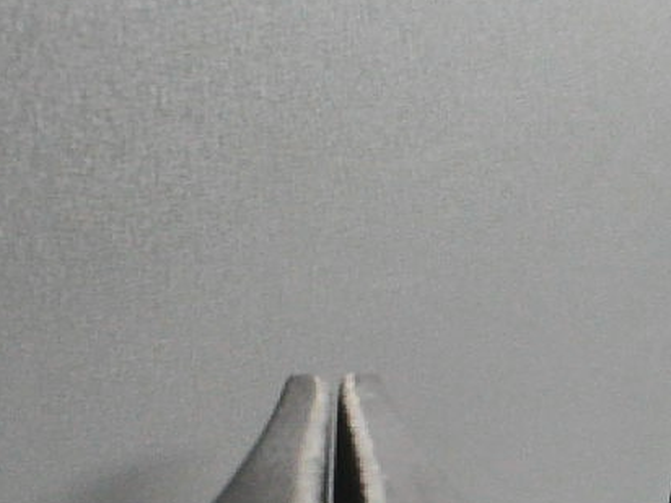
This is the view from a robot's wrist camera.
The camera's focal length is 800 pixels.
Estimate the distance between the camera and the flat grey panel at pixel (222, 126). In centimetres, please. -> I'd say 15.9 cm.
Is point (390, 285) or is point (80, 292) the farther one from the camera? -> That would be point (390, 285).
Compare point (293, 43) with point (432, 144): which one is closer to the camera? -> It looks like point (293, 43) is nearer.
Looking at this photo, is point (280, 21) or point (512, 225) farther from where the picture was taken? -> Point (512, 225), by depth.
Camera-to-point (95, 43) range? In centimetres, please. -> Maybe 14.2 cm.
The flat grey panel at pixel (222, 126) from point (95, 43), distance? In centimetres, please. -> Close to 2.9 cm.
